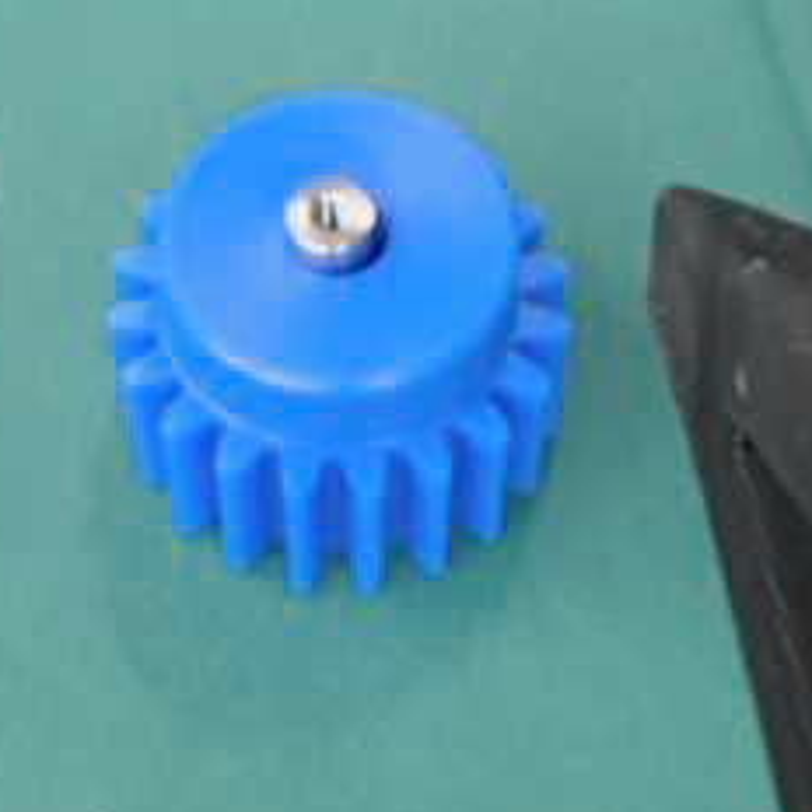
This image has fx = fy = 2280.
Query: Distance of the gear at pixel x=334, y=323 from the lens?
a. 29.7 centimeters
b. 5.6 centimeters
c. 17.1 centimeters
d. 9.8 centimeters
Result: a
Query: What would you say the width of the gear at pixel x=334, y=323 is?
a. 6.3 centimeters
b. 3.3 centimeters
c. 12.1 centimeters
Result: a
